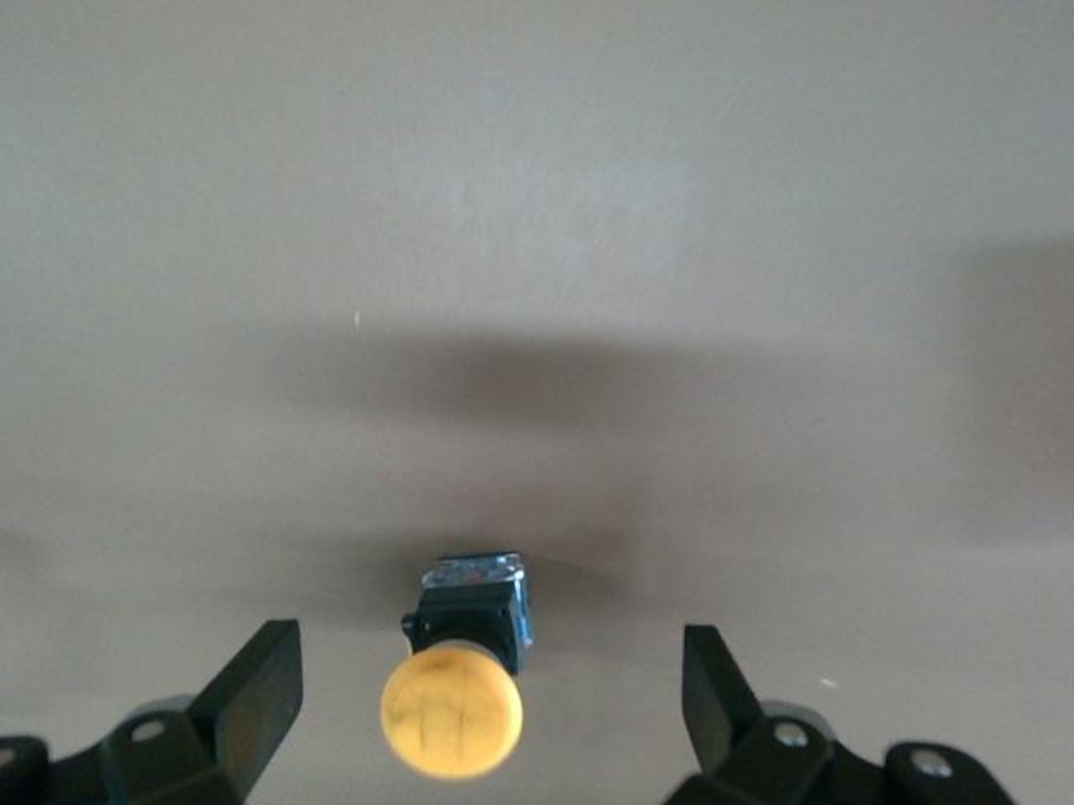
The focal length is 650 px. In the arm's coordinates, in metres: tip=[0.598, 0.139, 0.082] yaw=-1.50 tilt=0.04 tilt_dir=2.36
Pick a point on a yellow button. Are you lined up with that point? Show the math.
Yellow button: pixel (448, 703)
Spot straight below the gripper: (517, 528)
Error right in the picture ≈ -0.015 m
Error up in the picture ≈ -0.023 m
Picture right, in the arm's axes = (cos(yaw), sin(yaw)) = (cos(-1.50), sin(-1.50)) = (0.071, -0.997)
Picture up, in the arm's axes = (-sin(yaw), cos(yaw)) = (0.997, 0.071)
Move = error right · picture right + error up · picture up = -0.015 · (0.071, -0.997) + (-0.023) · (0.997, 0.071) = (-0.024, 0.013) m
New position = tip + move = (0.598, 0.139) + (-0.024, 0.013) = (0.574, 0.152) m
Length of the move = √((-0.024)² + 0.013²) = 0.027 m
Lined up (within 0.02 m)? 0.027 ≥ 0.02, so no
